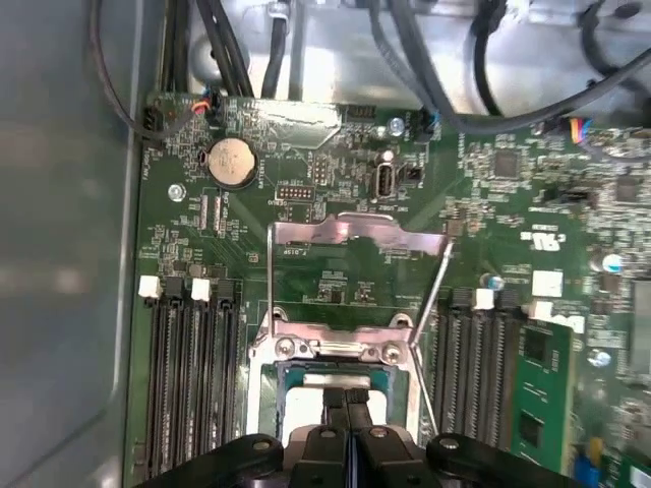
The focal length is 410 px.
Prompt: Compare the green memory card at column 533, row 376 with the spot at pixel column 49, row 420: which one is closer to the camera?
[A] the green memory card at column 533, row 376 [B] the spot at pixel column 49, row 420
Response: [B]

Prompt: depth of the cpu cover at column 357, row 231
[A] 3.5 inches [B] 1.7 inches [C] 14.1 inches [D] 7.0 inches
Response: [D]

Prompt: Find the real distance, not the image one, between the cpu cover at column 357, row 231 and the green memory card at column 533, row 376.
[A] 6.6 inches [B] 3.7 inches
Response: [B]

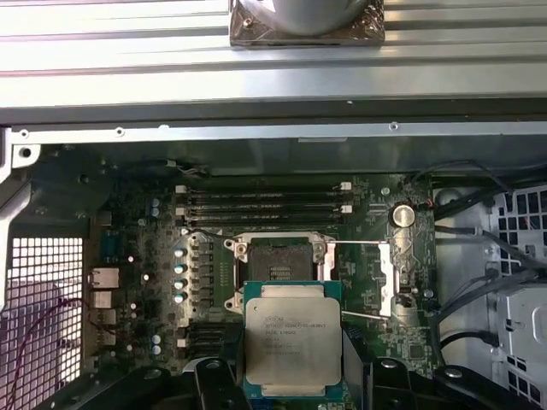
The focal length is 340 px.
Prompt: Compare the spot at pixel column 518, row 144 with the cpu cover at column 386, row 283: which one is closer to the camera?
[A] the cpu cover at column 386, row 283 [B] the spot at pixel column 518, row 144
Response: [B]

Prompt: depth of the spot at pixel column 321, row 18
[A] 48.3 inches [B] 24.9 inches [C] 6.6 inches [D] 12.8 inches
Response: [D]

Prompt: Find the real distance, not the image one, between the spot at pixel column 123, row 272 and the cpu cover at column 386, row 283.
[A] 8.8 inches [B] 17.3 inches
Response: [A]

